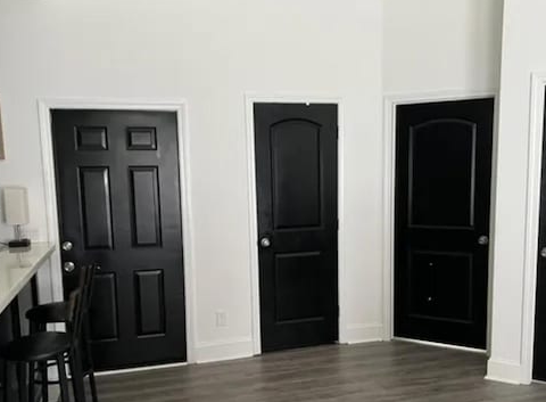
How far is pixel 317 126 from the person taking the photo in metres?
4.28

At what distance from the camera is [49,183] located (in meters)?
3.77

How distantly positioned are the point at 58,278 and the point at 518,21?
363cm

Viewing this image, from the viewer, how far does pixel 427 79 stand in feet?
13.8

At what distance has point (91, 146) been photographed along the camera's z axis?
386 centimetres

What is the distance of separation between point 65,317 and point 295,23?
2.71m

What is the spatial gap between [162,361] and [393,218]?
2228mm

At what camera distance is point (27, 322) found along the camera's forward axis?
11.9 feet

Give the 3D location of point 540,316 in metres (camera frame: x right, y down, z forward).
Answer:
(1.85, 0.79, 3.49)

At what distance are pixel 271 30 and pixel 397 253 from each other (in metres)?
2.11

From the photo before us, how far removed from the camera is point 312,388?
355cm

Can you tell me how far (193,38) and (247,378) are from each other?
2.53 m

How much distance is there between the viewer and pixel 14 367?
2.93 m

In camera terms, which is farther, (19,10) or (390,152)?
(390,152)

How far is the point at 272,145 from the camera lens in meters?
4.21

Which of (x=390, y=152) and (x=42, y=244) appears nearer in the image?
(x=42, y=244)

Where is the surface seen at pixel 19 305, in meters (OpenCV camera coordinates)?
(-1.59, 0.66, 3.36)

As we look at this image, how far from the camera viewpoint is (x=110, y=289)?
3.96 metres

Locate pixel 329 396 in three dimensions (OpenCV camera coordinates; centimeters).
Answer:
(37, 130, 342)

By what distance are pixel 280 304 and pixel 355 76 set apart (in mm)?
1971
